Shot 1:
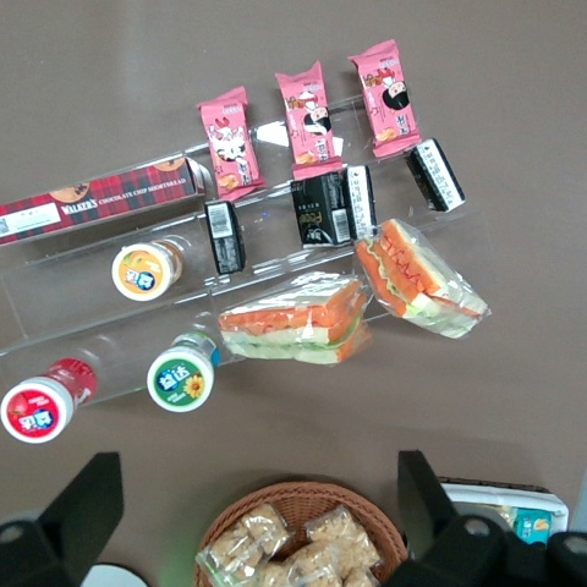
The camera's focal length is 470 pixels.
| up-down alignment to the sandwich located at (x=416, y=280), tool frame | Up: 34mm. |
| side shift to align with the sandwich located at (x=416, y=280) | Right: 108mm. |
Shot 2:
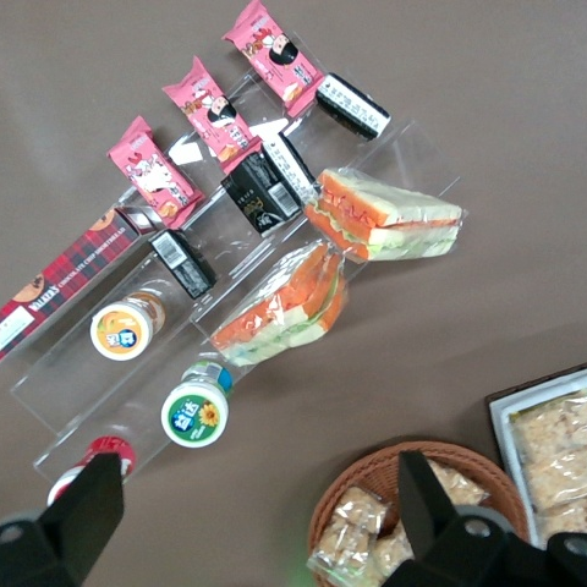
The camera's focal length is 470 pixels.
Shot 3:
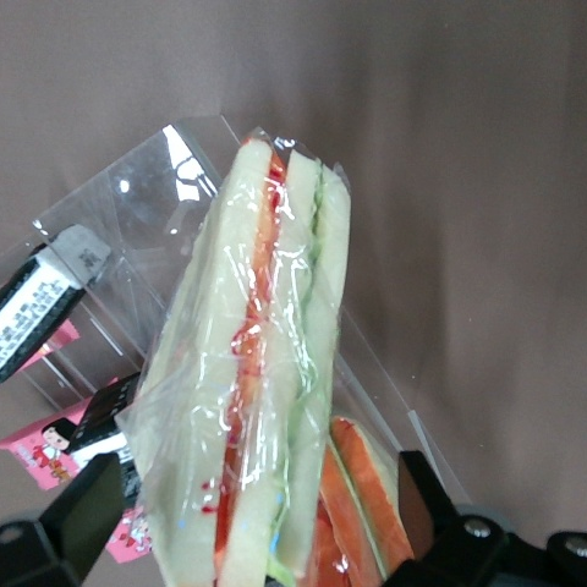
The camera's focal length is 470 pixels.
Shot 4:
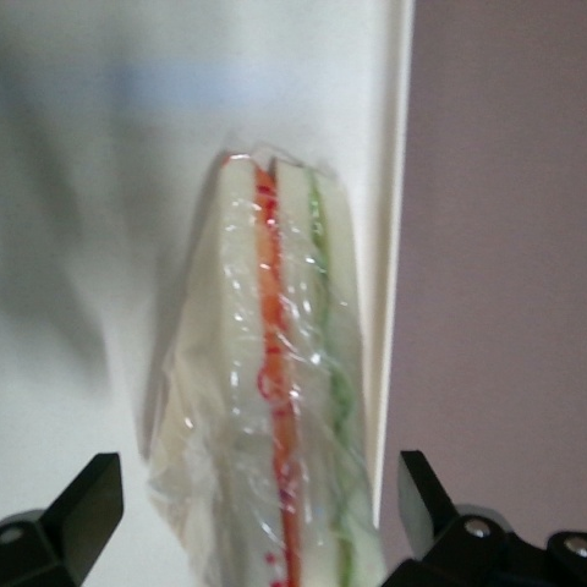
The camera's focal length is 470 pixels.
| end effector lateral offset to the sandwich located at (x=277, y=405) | Right: 5mm. |
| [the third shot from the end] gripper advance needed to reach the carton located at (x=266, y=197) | 316mm. |
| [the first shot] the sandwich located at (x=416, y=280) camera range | 386mm. |
